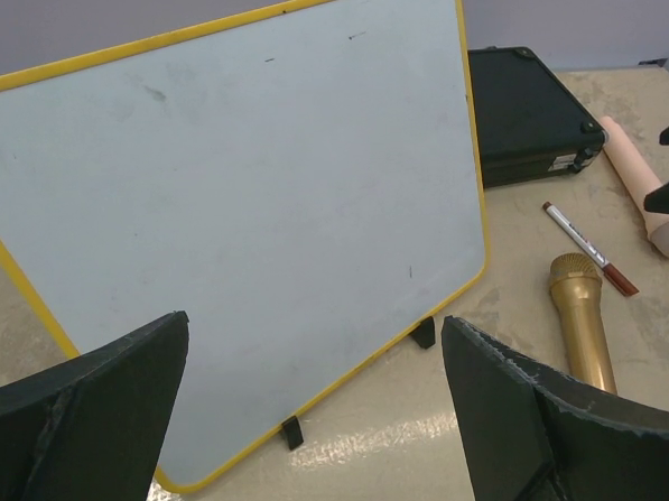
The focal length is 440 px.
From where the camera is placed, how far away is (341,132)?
0.304 m

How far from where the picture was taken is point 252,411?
32.0 centimetres

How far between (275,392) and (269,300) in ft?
0.246

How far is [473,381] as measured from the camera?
0.120 metres

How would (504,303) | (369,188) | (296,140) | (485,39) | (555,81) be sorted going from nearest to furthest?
(296,140) < (369,188) < (504,303) < (555,81) < (485,39)

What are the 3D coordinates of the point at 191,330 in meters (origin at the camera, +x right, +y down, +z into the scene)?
(-0.091, 0.050, 0.276)

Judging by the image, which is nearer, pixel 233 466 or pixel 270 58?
pixel 270 58

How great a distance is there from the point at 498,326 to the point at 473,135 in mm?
190

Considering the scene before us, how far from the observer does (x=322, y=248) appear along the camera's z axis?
0.320 m

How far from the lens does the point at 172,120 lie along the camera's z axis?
240 mm

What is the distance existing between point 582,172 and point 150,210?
0.561 metres

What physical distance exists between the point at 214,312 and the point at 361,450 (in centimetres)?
17.4

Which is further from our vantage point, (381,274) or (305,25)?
(381,274)

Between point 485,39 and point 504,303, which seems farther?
point 485,39

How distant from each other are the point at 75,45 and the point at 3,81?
0.412 m

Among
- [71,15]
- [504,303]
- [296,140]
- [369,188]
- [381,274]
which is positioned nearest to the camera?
[296,140]

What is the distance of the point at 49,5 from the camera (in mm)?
490

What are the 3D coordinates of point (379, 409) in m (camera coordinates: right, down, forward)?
(0.039, 0.138, 0.375)

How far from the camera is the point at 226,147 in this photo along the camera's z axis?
0.858 ft

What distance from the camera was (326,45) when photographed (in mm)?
282

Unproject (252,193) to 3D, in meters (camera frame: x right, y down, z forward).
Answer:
(-0.052, -0.036, 0.278)

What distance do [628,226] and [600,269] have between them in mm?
92

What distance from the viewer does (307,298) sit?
0.323 m
